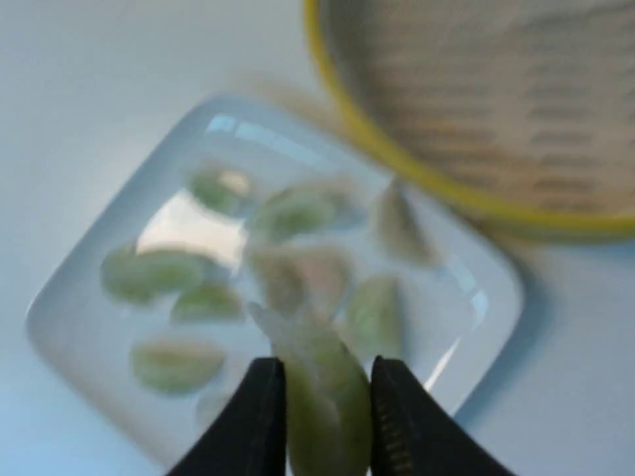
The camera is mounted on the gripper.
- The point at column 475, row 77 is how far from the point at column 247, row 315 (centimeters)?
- The distance is about 19.0 cm.
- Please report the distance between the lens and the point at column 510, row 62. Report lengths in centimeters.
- It's 33.3 cm away.
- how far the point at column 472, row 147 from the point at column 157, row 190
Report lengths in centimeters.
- Around 19.4 cm.
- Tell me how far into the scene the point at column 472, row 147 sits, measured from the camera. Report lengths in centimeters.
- The depth is 33.1 cm.
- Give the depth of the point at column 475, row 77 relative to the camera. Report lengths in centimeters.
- Estimated at 33.6 cm.
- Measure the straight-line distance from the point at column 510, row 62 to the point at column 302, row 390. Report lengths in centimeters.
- About 28.1 cm apart.
